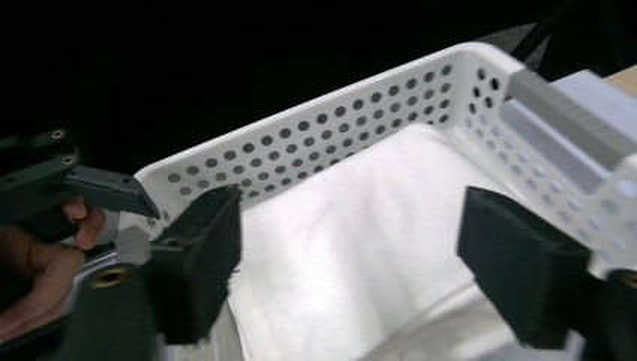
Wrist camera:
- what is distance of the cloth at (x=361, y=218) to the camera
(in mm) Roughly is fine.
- Somewhere near 208 millimetres.
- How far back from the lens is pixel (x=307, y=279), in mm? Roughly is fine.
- It's about 205 millimetres away.
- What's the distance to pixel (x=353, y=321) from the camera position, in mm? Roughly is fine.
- The camera is 180 millimetres from pixel (x=353, y=321).
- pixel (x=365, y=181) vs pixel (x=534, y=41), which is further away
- Pixel (x=534, y=41) is more distant.
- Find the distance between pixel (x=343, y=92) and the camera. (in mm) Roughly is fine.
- The depth is 230 millimetres.
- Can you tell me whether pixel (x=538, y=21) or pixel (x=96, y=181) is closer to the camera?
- Looks like pixel (x=96, y=181).
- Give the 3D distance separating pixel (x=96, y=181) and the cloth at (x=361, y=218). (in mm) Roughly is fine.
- Estimated: 144 millimetres.
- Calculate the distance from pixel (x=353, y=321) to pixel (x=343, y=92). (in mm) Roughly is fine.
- Somewhere around 148 millimetres.
